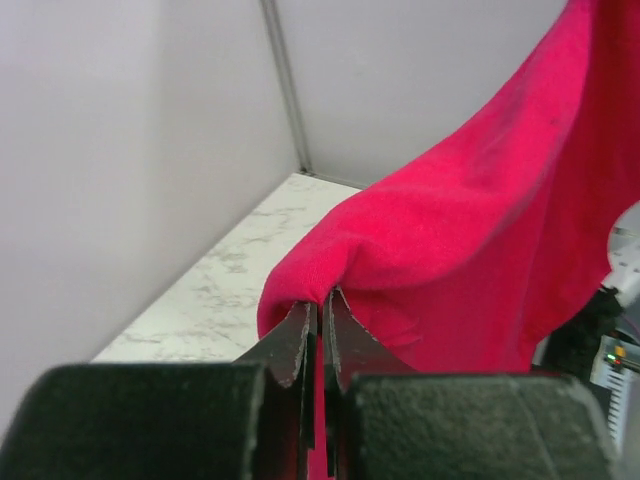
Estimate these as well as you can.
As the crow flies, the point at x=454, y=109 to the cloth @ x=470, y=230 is 0.754 m.
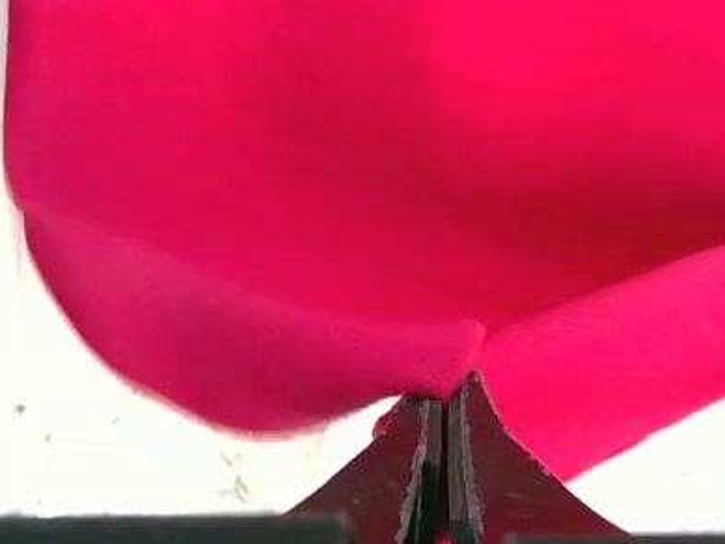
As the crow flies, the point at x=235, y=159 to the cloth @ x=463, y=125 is 0.116 m.
